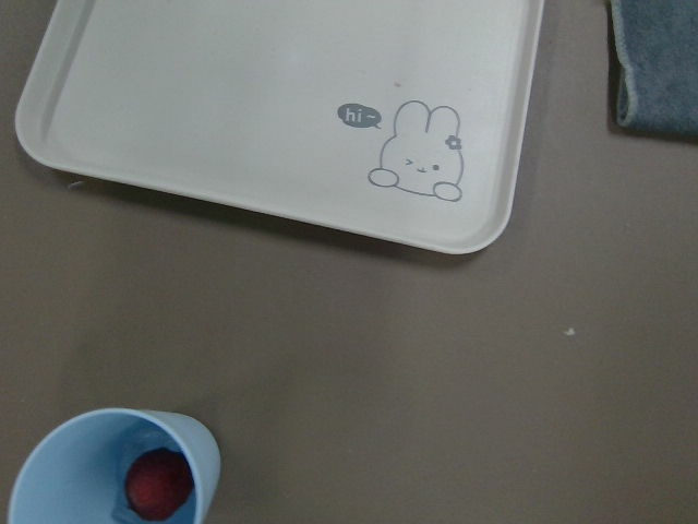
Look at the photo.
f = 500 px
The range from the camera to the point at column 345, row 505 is 28 cm.
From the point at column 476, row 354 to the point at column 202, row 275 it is 17 cm.
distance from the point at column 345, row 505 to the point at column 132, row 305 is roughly 17 cm
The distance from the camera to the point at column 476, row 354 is 30 cm.
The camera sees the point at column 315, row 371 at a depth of 30 cm.
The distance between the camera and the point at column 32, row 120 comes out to 31 cm.
